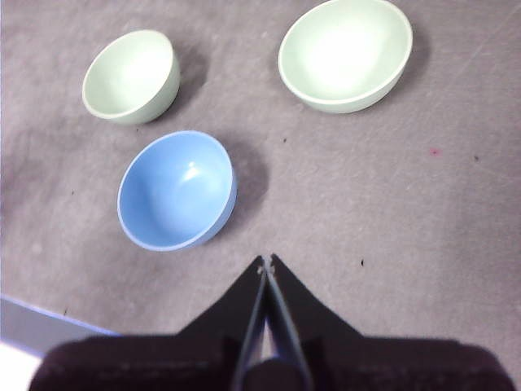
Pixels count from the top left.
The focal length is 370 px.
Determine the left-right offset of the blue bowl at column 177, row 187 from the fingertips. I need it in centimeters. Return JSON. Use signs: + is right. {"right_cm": -10.8}
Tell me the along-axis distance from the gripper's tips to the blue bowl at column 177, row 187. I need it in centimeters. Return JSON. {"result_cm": 30.6}
